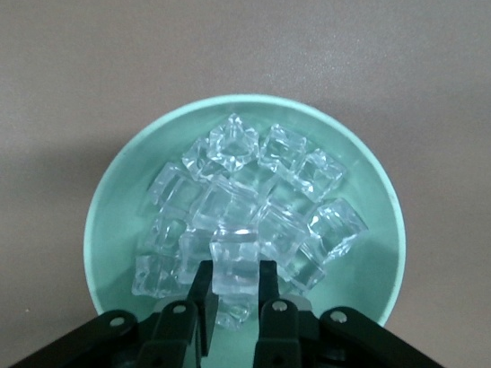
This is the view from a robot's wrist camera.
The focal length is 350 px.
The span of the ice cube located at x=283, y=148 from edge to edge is 20 mm.
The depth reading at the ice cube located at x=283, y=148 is 163 mm.
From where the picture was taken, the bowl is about 162 mm away.
